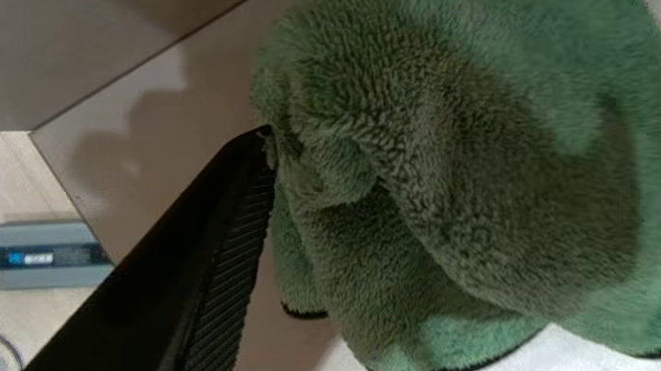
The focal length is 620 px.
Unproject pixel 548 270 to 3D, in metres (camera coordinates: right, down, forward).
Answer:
(0.049, 0.019, 0.135)

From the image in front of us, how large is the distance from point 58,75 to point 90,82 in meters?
0.02

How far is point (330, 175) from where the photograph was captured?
13.6cm

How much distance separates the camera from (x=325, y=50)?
12.9cm

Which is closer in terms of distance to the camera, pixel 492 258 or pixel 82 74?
pixel 492 258

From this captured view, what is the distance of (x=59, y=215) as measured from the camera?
0.88m

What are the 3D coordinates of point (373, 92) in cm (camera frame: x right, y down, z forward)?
(0.9, -1.9, 12.6)

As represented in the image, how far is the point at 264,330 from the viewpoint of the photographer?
0.730ft

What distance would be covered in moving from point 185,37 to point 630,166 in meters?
0.15

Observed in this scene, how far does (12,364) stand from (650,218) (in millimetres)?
904

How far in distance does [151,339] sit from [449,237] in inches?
2.80

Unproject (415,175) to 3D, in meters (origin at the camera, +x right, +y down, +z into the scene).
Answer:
(0.018, -0.002, 0.128)

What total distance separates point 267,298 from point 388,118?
11.4 centimetres

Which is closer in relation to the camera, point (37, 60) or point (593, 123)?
point (593, 123)

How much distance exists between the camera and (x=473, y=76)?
0.438ft

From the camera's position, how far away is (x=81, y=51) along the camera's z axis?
187 mm

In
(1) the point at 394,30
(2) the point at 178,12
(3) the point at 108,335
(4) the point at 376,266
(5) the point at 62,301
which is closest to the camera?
(3) the point at 108,335

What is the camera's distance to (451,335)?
0.559ft

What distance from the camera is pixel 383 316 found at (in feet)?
0.55

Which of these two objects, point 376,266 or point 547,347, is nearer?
point 376,266

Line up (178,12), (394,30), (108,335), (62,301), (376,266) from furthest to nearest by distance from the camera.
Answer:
1. (62,301)
2. (178,12)
3. (376,266)
4. (394,30)
5. (108,335)

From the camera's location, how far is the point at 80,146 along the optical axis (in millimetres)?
223

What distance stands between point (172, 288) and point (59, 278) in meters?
0.86
